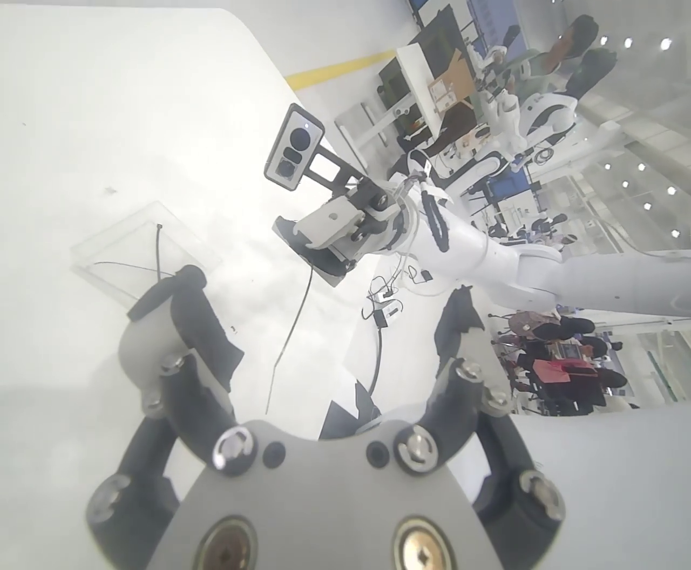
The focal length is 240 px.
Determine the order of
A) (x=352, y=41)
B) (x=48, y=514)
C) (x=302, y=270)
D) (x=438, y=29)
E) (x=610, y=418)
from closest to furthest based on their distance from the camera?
(x=48, y=514) < (x=610, y=418) < (x=302, y=270) < (x=438, y=29) < (x=352, y=41)

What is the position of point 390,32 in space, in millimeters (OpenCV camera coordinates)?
(878, -3778, 3635)

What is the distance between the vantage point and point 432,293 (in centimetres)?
249.3

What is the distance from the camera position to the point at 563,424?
0.937 feet

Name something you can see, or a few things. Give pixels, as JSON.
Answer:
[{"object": "zip tie", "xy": [291, 329]}]

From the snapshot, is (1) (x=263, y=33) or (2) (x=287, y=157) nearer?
(2) (x=287, y=157)

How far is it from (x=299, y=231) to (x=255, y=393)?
0.270 metres

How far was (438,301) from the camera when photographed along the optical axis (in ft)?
8.373

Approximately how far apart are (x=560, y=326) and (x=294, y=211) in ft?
12.937

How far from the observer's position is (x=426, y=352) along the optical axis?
2.104 metres

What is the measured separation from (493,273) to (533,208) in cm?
541.9

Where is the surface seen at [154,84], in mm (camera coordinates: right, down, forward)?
(-247, -276, 335)

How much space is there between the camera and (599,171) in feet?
13.333

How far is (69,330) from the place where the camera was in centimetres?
22.1

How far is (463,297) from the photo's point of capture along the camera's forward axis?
112mm

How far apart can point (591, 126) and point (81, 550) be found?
21.893 feet

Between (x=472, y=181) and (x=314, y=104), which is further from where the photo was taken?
(x=472, y=181)

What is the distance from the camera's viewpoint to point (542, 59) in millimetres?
2017
